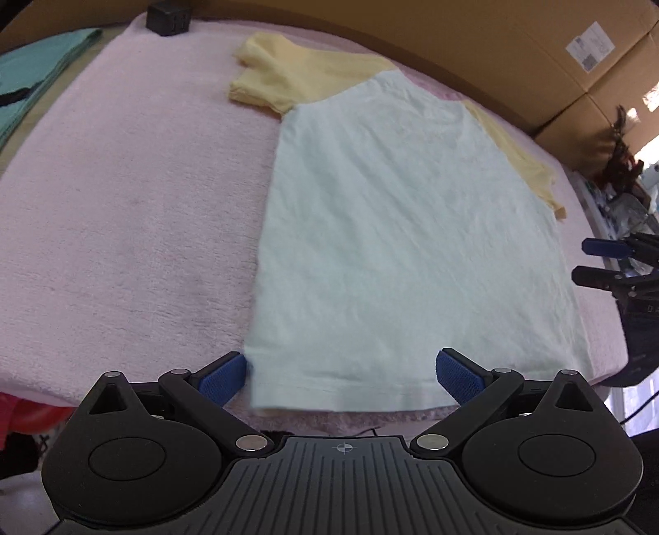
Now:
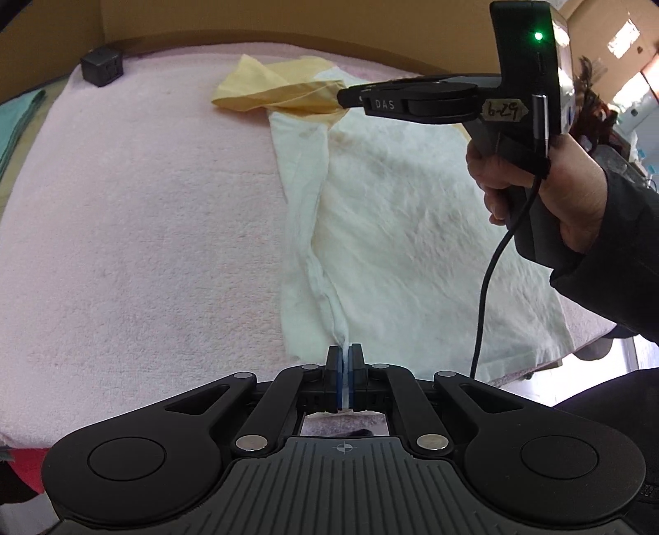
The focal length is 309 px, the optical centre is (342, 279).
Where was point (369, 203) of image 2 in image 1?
[426, 195]
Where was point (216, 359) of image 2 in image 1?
[254, 315]
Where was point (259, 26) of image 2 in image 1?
[329, 17]
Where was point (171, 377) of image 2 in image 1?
[194, 327]
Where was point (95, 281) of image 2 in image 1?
[124, 207]
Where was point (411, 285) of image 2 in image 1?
[461, 280]
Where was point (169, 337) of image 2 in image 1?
[201, 281]
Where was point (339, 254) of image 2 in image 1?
[396, 235]
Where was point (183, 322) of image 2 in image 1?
[221, 268]
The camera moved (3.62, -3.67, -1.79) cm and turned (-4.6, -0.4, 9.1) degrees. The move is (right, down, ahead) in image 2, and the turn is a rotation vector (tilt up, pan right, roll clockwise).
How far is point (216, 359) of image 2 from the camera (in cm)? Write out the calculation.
Same point in image 1: (254, 315)
Lens distortion: too large to triangulate
Depth by eye ≈ 17.9 cm
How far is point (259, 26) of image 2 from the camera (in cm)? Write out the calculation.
Same point in image 1: (329, 17)
Lens distortion: too large to triangulate
Depth by eye ≈ 29.3 cm
